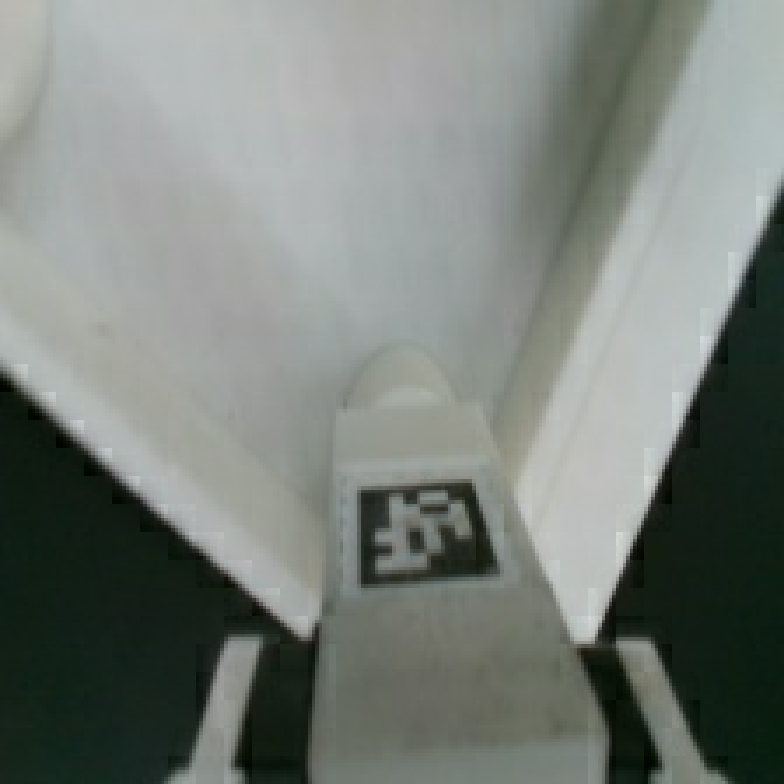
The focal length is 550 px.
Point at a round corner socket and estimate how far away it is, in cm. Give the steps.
Location: (400, 376)
Edge pixels: (358, 378), (446, 378)
Span in the image = 446 - 358 = 88 px
True span ≈ 2.2 cm
Distance = focal length · true span / span in the image = 550 · 2.2 / 88 = 13.8 cm
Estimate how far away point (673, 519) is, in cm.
15.6
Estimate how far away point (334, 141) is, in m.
0.134
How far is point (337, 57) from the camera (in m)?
0.132
